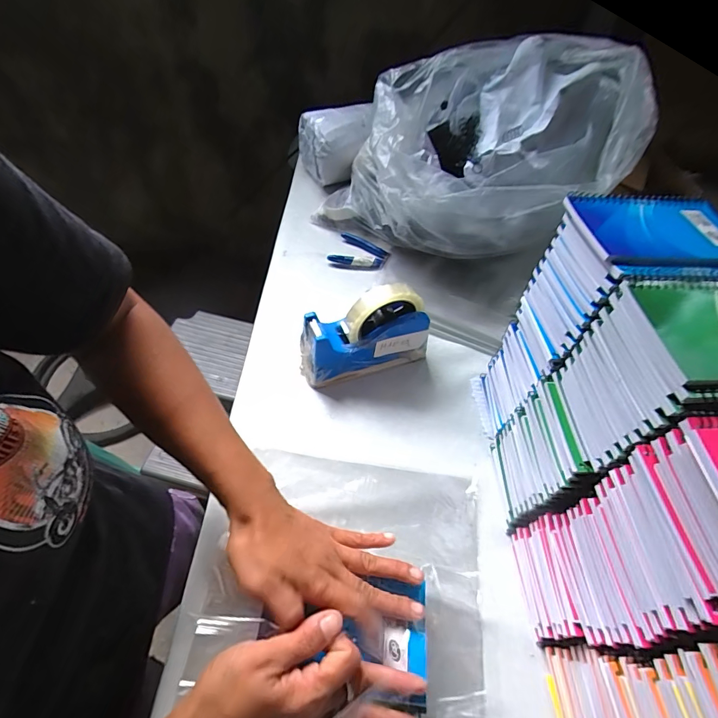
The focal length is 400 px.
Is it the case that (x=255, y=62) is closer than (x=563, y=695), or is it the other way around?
(x=563, y=695)

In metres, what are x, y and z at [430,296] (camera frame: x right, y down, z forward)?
(0.114, -0.099, 0.624)

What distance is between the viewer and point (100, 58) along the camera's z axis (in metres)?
0.97

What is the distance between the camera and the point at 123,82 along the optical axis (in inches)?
40.30

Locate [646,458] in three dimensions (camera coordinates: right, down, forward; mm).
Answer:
(178, 62, 246)

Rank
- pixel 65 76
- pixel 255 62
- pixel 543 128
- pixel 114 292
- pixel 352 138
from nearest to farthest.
pixel 114 292, pixel 543 128, pixel 352 138, pixel 255 62, pixel 65 76

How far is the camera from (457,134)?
570 millimetres

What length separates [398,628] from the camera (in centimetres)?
31.3

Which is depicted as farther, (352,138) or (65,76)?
(65,76)

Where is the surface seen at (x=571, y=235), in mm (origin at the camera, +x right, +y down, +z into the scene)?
(180, -104, 334)

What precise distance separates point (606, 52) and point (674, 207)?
1.039ft

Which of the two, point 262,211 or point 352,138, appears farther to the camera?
point 262,211

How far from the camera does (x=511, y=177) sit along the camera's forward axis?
513mm

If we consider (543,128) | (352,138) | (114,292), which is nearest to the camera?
(114,292)

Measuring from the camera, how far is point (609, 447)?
283 millimetres

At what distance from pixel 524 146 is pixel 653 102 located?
15.8 cm

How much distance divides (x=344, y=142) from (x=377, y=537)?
2.131 ft

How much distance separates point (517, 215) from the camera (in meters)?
0.52

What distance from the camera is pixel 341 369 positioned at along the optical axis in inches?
19.51

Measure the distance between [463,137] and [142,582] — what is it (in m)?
0.68

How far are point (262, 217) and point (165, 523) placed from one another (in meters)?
0.97

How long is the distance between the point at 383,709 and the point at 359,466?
0.21 metres

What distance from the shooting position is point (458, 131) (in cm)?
57.0
